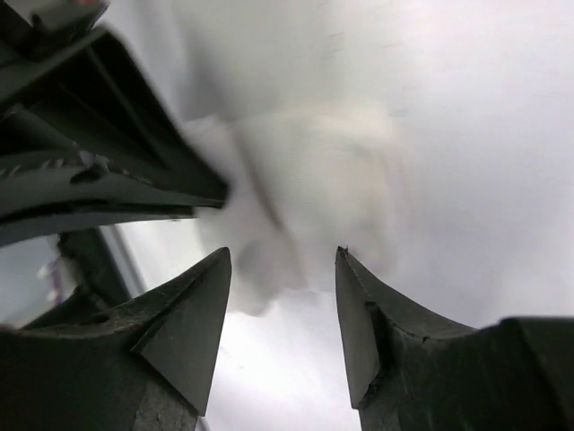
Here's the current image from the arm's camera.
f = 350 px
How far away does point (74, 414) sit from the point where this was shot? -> ~52 mm.
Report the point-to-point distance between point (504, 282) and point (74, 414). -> ~148 mm.
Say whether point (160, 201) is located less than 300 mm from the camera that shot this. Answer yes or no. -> Yes.
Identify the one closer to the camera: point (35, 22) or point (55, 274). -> Point (35, 22).
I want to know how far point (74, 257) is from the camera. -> ~313 mm.
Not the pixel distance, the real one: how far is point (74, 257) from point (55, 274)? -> ~62 mm.
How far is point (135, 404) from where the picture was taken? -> ~68 mm.
